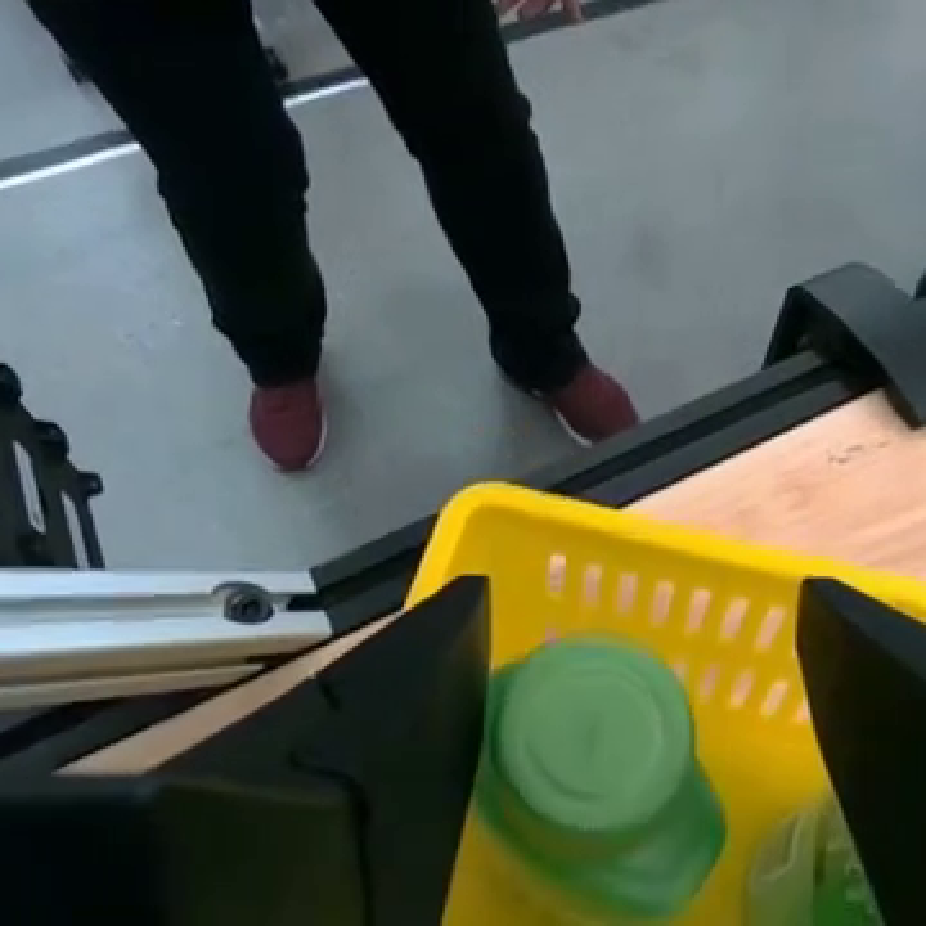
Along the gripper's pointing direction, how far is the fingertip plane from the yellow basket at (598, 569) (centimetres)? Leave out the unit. 4.0
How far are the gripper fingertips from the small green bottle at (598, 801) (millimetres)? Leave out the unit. 27
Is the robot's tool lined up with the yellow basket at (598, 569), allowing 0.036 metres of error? yes
